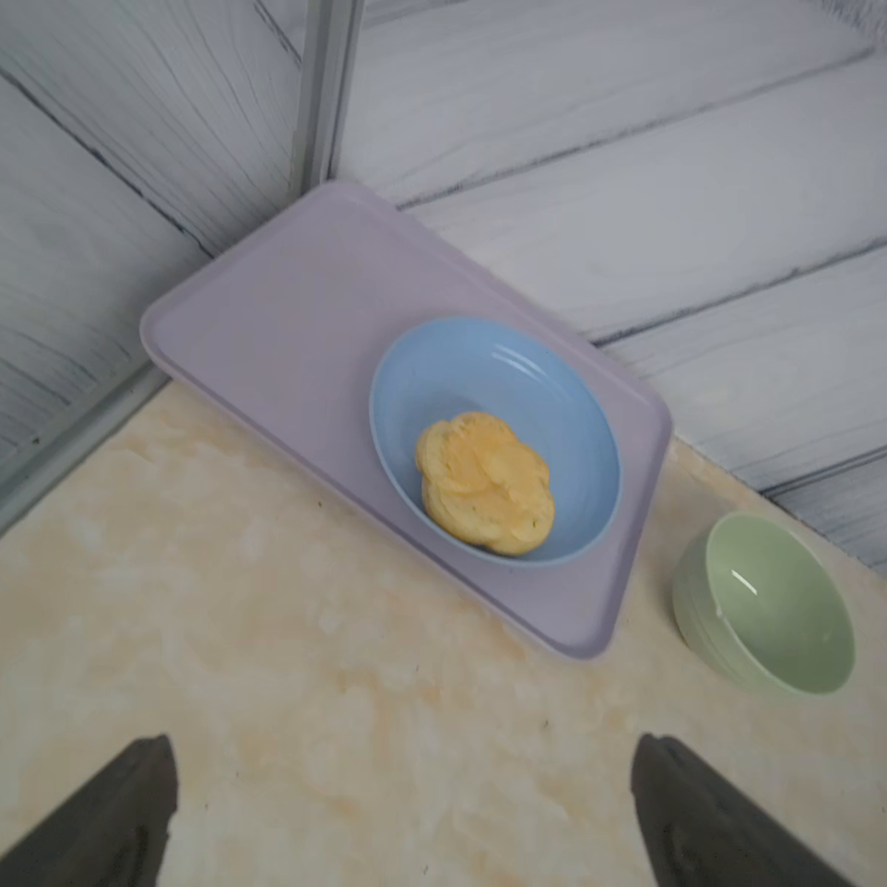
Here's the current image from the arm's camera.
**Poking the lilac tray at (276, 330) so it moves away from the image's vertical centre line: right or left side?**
right

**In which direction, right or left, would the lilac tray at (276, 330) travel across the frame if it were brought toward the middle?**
right

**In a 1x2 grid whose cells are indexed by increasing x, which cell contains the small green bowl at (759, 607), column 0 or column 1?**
column 1

